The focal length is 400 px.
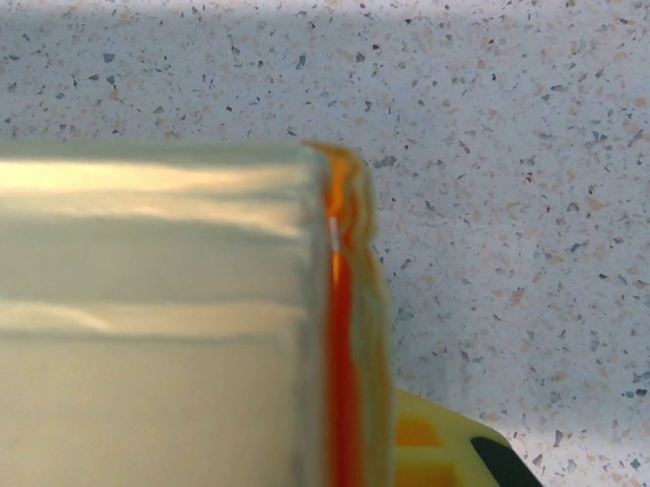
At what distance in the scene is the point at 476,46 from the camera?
13.3 cm

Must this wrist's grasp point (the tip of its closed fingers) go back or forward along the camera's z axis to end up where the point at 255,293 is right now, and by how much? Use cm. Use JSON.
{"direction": "forward", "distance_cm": 3.0}

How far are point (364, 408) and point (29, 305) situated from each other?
0.363 feet

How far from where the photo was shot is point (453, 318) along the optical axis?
0.405ft

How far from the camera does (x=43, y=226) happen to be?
127mm

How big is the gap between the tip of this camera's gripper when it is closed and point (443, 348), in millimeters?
46

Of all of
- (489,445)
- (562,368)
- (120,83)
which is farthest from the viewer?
(120,83)

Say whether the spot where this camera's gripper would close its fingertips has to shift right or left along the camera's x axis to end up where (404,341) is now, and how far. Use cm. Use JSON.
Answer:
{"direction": "right", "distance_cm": 2.3}

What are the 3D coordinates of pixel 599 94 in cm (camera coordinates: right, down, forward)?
(8.9, -5.0, 12.8)

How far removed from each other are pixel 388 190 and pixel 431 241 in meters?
0.022

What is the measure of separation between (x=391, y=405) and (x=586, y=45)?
0.438 ft

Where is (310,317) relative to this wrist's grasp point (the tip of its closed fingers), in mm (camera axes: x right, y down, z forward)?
(-6, -13, 29)

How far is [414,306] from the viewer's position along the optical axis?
125mm

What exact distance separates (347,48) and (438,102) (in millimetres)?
37

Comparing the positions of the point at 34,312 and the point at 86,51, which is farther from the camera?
the point at 86,51

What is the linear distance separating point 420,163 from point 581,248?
5.6 cm

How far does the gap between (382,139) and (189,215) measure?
0.225 ft

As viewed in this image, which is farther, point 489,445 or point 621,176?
point 621,176

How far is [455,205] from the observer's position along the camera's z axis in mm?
127

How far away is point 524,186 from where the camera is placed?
0.414 ft

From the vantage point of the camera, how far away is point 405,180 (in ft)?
0.426

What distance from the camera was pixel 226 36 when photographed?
142mm

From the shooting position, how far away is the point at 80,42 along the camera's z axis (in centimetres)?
14.7

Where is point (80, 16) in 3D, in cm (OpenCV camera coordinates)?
(-9.3, -8.7, 14.8)

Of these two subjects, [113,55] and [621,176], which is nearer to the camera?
[621,176]

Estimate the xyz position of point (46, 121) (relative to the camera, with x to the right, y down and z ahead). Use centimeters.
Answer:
(-10.3, -4.6, 14.4)

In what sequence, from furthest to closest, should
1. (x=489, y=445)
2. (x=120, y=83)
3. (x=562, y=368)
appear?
(x=120, y=83) > (x=562, y=368) > (x=489, y=445)
